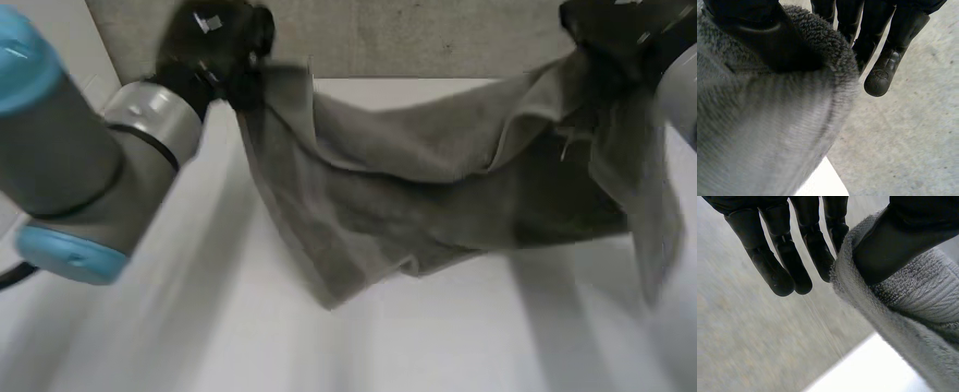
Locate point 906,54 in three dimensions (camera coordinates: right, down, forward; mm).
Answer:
(292, -156, 587)

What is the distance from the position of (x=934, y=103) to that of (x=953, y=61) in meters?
0.154

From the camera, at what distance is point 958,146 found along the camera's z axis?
0.565 meters

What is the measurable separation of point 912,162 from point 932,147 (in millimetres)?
92

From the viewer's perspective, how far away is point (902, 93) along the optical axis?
602 mm

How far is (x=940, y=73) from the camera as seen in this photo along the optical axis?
0.562m

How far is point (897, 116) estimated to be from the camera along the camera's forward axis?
615 millimetres

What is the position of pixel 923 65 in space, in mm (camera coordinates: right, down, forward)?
(348, -113, 574)

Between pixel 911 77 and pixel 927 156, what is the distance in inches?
11.90

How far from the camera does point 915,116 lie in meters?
0.596

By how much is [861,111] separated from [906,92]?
185 mm

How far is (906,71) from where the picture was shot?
592mm

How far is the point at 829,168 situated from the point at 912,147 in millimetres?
338

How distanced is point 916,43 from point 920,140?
14.11 inches

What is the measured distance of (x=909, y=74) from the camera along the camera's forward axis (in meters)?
0.590

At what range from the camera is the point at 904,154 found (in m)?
0.619

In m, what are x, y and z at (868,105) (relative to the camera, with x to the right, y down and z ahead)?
(0.166, 0.037, 0.643)

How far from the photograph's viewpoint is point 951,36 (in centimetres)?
54.3
